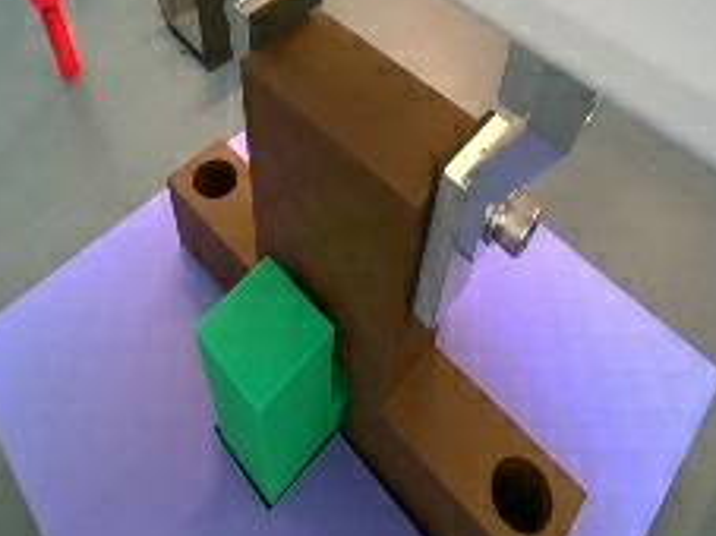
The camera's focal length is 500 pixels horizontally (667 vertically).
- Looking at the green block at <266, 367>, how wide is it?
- 57 millimetres
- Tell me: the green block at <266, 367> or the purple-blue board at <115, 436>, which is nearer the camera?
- the green block
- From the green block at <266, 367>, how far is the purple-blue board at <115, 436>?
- 82 millimetres
